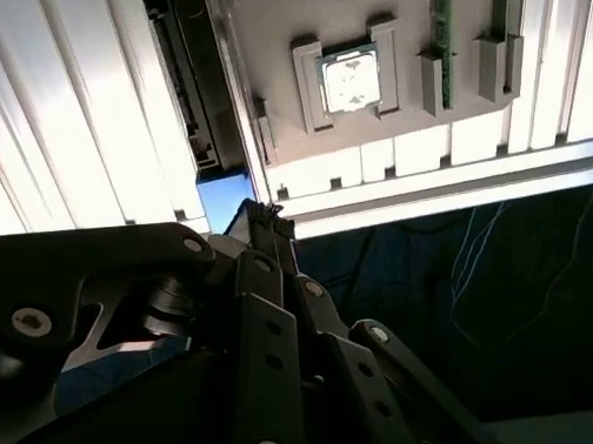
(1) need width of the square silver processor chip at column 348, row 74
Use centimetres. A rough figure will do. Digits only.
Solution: 3
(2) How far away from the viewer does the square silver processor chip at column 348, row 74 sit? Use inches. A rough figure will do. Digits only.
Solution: 11
